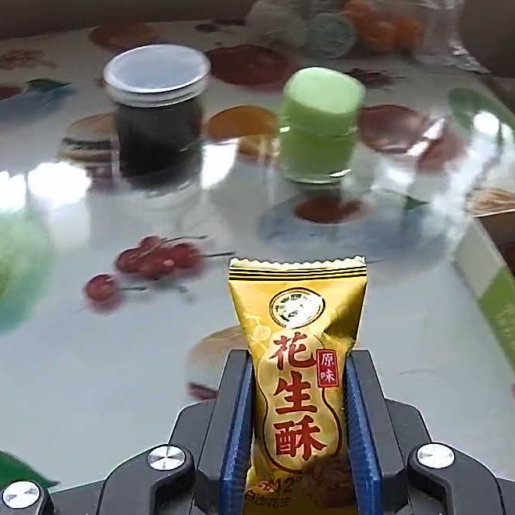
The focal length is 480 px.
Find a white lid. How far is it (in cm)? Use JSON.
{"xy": [156, 70], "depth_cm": 29.5}
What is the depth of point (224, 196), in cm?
30.9
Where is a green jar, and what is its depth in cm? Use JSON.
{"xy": [321, 126], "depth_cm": 29.4}
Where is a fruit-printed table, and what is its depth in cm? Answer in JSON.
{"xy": [25, 329], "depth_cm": 22.4}
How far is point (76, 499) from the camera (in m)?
0.07
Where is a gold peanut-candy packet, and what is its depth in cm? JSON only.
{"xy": [298, 345], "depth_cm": 11.4}
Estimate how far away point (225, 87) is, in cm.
39.9
